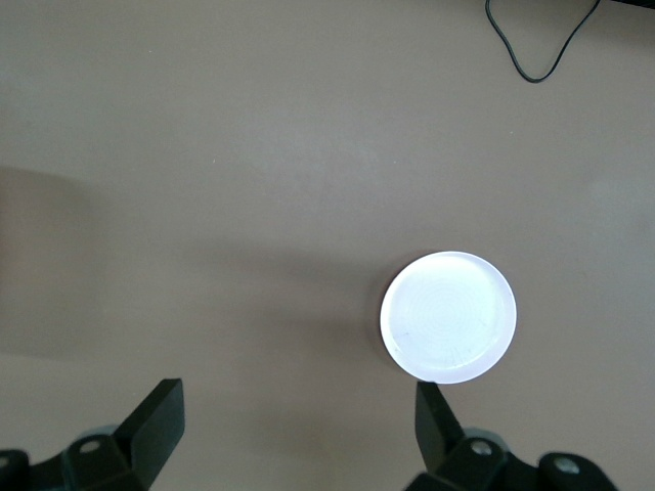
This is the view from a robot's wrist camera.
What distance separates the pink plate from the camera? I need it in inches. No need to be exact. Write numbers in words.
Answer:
Pink plate not visible.
